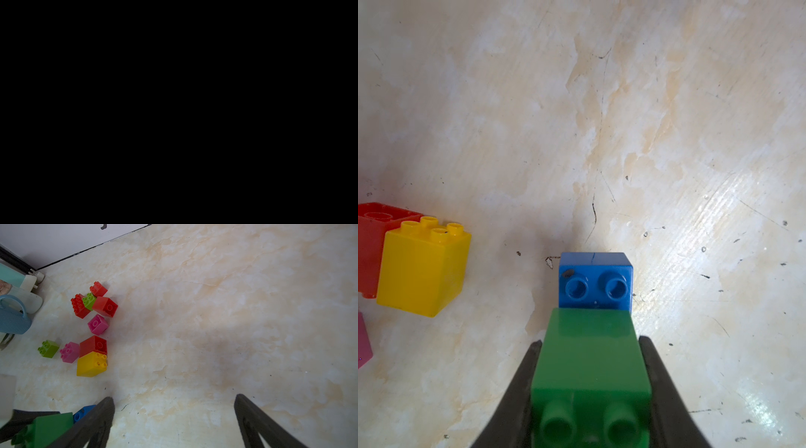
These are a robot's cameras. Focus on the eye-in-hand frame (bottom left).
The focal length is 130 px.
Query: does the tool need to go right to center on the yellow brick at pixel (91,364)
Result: No.
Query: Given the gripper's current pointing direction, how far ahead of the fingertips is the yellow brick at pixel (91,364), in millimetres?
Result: Roughly 118 millimetres.
